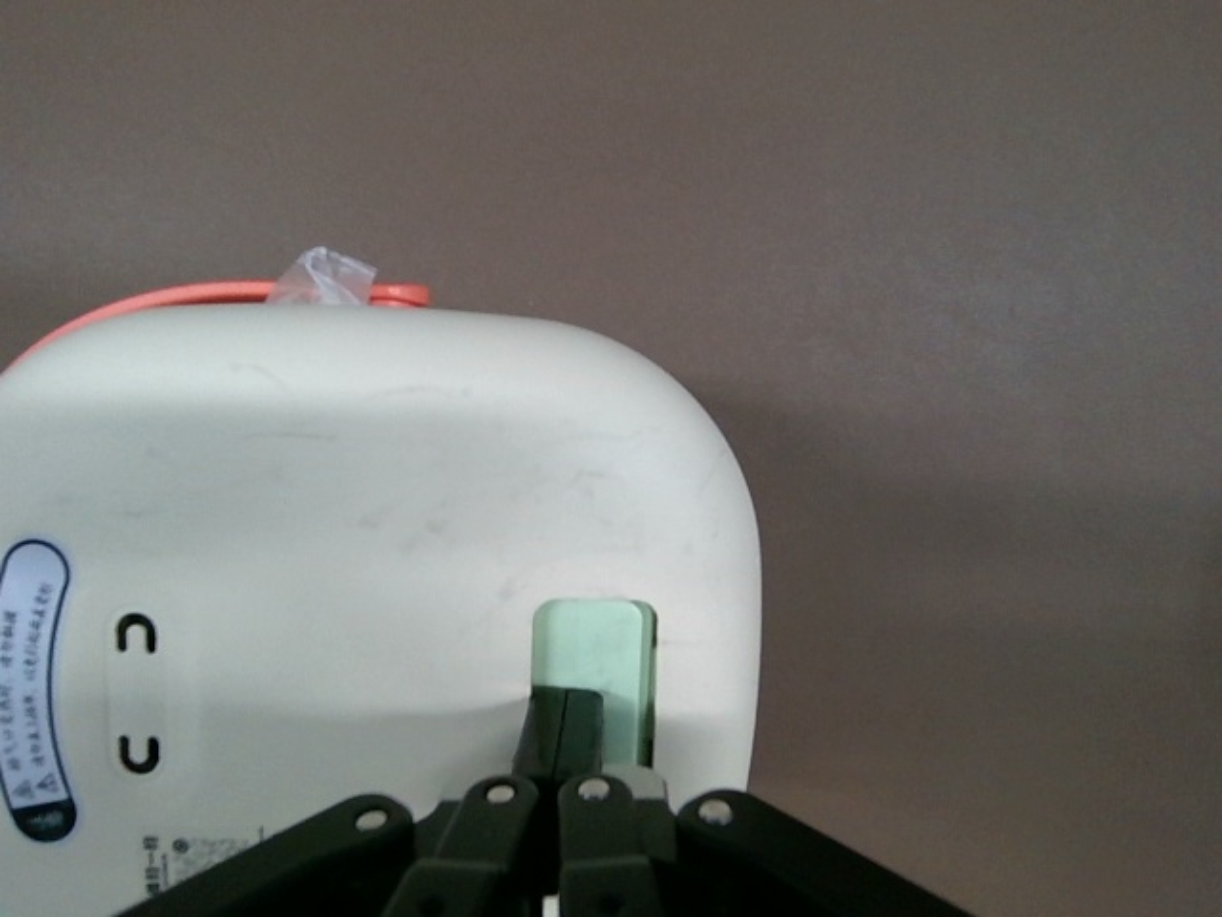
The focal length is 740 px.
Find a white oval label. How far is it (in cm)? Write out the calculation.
Pixel: (35, 690)
Edges: (31, 539), (39, 841)
Span in the image = sqrt((39 - 31)^2 + (841 - 539)^2) = 302 px
Physical span: about 6.2 cm
Distance from the camera = focal length * physical span / span in the image = 740 * 6.2 / 302 = 15.2 cm
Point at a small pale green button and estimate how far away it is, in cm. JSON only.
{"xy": [596, 660], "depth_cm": 14.9}
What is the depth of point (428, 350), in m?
0.149
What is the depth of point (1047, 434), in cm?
32.9
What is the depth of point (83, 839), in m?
0.149
